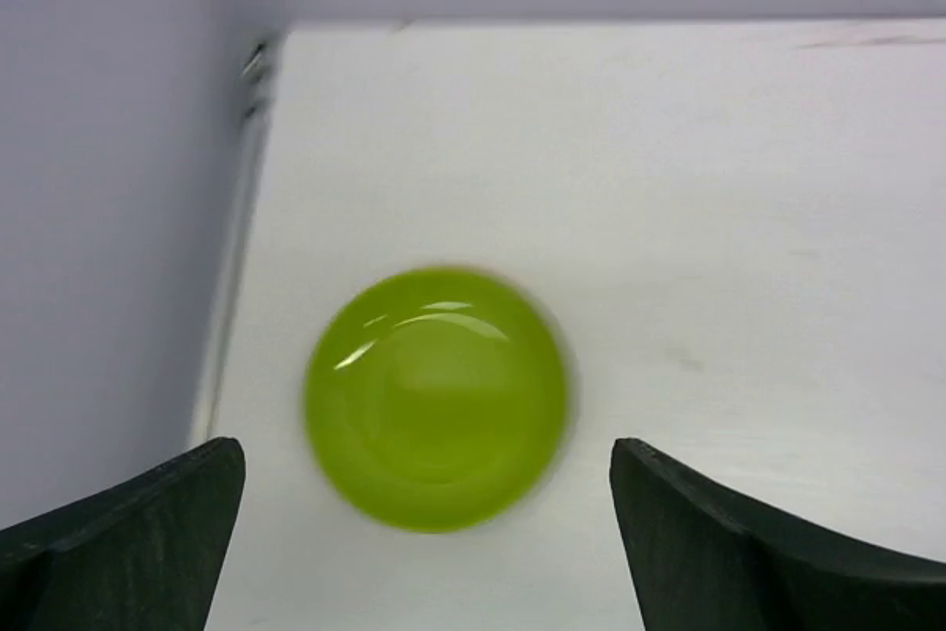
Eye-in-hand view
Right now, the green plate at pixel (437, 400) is 23 cm from the gripper tips.
